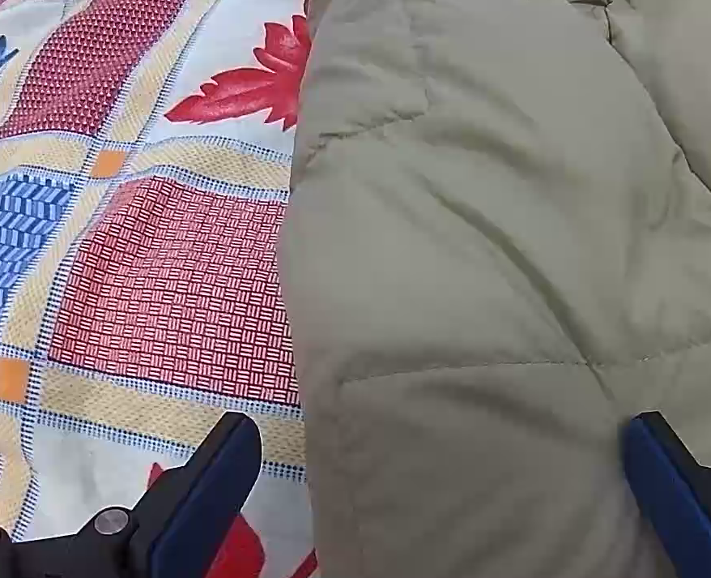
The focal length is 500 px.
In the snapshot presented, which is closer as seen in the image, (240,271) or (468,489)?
(468,489)

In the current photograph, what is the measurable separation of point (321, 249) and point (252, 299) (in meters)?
0.091

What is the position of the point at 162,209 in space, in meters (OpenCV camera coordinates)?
(-0.095, -0.037, 0.229)

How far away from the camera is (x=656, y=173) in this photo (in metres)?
0.109

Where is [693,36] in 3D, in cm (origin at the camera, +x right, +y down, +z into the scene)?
(10.4, -8.2, 11.8)

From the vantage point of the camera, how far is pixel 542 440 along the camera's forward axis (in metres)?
0.094

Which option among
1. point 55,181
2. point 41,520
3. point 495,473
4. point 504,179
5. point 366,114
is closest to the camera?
point 495,473

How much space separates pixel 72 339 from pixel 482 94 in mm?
190

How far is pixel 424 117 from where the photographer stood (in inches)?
5.01

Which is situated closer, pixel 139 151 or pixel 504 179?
pixel 504 179

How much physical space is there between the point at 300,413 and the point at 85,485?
10.3 cm

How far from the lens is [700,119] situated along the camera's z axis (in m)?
0.112

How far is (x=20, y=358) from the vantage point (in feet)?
0.599

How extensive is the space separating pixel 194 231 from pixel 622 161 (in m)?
0.183

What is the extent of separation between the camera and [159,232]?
0.736 feet

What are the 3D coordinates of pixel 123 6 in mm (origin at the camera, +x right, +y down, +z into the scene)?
(-174, -195, 288)

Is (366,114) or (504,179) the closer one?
(504,179)

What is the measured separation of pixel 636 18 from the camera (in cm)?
12.6

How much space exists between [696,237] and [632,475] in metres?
0.062

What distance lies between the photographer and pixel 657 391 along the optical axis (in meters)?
0.093

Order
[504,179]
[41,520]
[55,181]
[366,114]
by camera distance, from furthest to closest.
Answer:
[55,181] > [41,520] > [366,114] > [504,179]

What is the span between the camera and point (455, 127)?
4.84 inches
